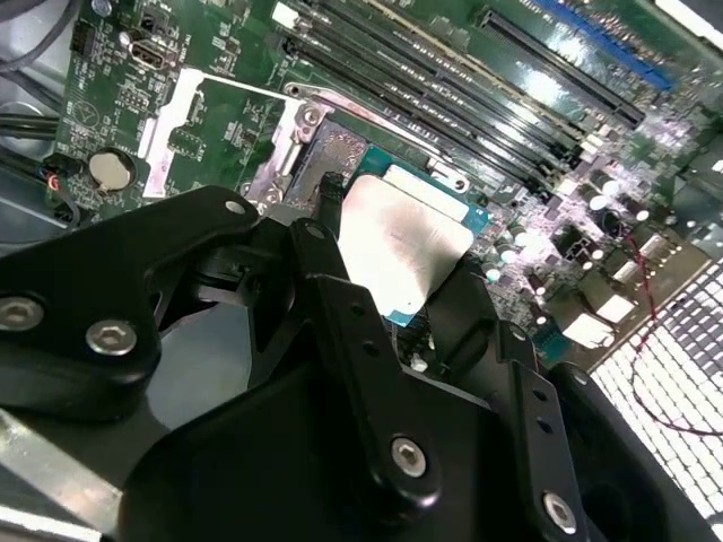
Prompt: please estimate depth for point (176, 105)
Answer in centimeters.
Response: Maybe 16.6 centimeters.

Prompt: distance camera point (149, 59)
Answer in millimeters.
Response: It's 193 millimeters away.

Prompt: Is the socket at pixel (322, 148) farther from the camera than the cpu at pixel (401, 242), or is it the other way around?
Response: The socket.

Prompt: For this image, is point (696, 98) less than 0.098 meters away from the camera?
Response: no

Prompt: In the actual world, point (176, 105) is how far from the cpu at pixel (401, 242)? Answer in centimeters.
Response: It comes to 9.9 centimeters.

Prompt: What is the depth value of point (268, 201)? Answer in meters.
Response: Approximately 0.233 meters.

